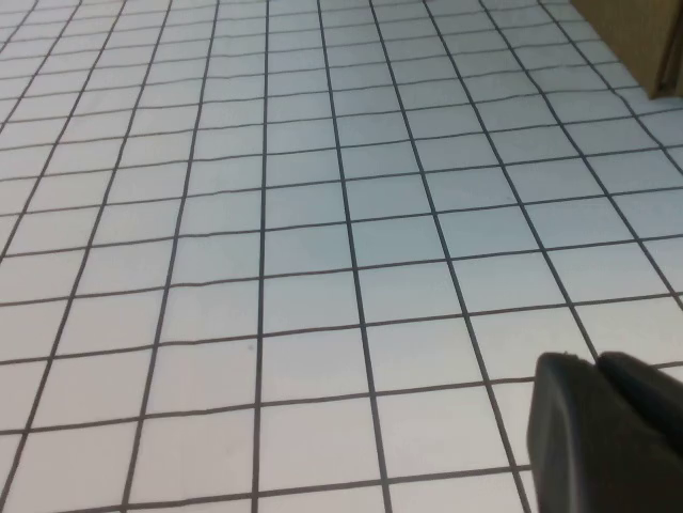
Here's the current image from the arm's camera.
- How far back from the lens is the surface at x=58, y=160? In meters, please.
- approximately 0.413 m
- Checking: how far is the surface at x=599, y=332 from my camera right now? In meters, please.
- approximately 0.277 m
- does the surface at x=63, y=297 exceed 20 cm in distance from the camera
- yes
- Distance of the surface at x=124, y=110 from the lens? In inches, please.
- approximately 17.9 in
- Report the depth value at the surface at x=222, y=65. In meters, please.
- approximately 0.497 m
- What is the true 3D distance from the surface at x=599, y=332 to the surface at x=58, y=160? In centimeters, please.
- approximately 33.2 cm
